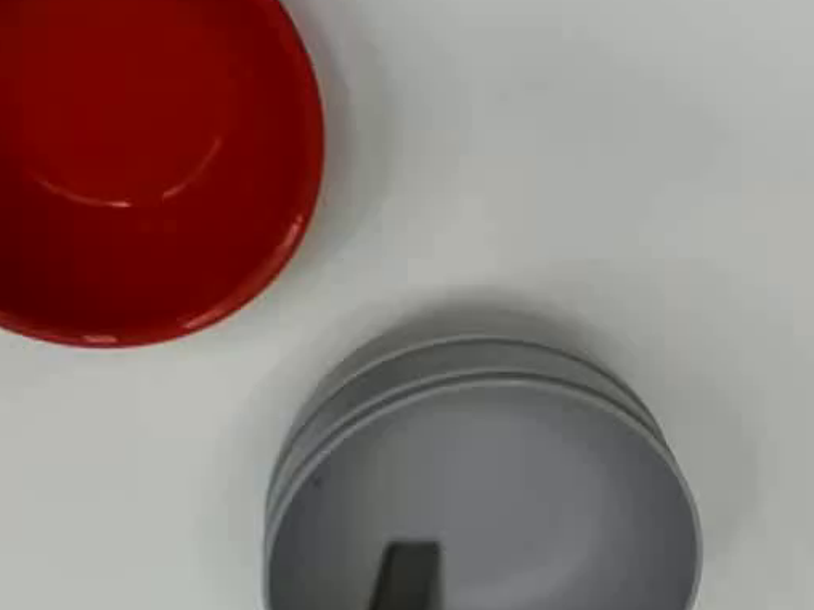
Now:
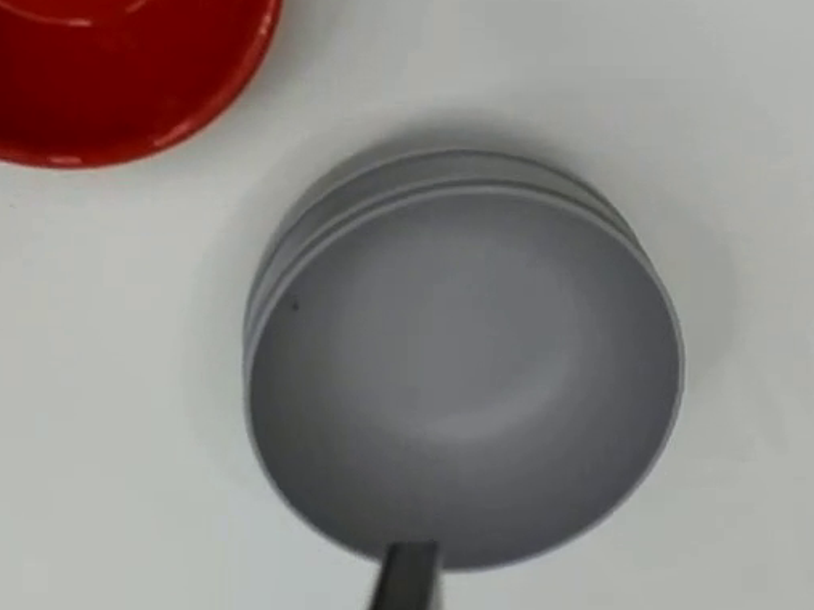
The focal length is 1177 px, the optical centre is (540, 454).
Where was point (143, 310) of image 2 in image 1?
[167, 473]
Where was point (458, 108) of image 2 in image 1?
[484, 288]
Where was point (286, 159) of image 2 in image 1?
[314, 334]
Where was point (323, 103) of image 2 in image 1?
[353, 282]
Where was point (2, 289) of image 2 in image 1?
[30, 451]
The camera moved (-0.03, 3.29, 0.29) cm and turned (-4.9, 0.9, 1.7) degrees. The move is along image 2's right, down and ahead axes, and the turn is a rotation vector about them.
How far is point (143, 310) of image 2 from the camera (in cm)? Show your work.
Same point in image 1: (167, 473)
Lens distortion: small
Corrected for the turn = (167, 473) rotated by (4.9, -0.9, -1.7) degrees = (145, 383)
Parallax in y = 383 − 310 = 73 px
Pixels from centre = 383 − 454 = -71 px
Depth = (focal length × move down − pixels from centre × move ahead) / parallax = (1177 × 3.29 − (-71) × 0.29) / 73 = (3872.33 − (-20.59)) / 73 = 3892.92 / 73 = 53.3 cm
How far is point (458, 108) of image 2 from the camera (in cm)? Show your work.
Same point in image 1: (484, 288)
Lens distortion: small
Corrected for the turn = (484, 288) rotated by (4.9, -0.9, -1.7) degrees = (458, 186)
Parallax in y = 186 − 108 = 78 px
Pixels from centre = 186 − 454 = -268 px
Depth = (focal length × move down − pixels from centre × move ahead) / parallax = (1177 × 3.29 − (-268) × 0.29) / 78 = (3872.33 − (-77.72)) / 78 = 3950.05 / 78 = 50.6 cm
